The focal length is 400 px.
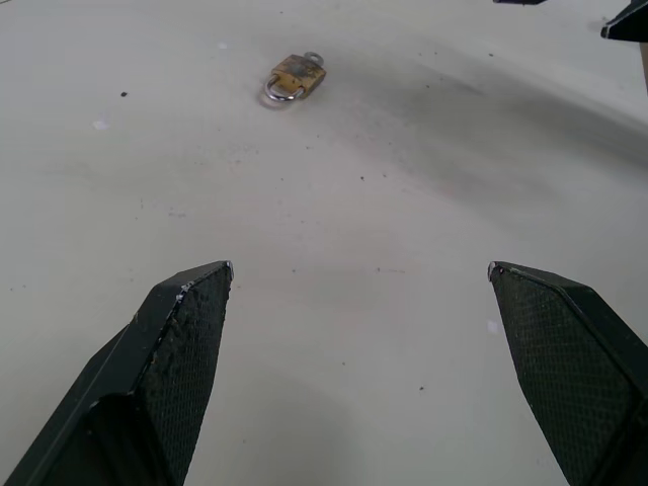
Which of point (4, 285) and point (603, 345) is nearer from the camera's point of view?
point (603, 345)

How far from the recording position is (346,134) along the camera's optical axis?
0.699 ft

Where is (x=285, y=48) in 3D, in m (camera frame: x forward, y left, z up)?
(0.238, 0.024, 0.118)

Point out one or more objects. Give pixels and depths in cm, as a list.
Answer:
- padlock (296,77): 22.3 cm

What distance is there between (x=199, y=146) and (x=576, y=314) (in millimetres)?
167

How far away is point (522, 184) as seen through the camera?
8.44 inches

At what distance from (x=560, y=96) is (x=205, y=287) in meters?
0.30

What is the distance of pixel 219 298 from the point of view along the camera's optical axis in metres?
0.09

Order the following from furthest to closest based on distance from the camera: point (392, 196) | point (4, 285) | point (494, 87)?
point (494, 87) → point (392, 196) → point (4, 285)

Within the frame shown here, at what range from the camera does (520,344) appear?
8.7 centimetres

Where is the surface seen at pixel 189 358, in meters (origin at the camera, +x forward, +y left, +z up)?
(0.073, 0.025, -0.021)

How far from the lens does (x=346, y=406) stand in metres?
0.12

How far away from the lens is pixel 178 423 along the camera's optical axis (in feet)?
0.22

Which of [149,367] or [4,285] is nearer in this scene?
[149,367]

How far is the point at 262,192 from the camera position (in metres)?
0.18

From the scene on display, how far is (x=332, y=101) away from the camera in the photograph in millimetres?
221

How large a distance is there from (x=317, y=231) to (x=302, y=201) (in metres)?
0.02

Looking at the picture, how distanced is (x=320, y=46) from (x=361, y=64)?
2.8 centimetres
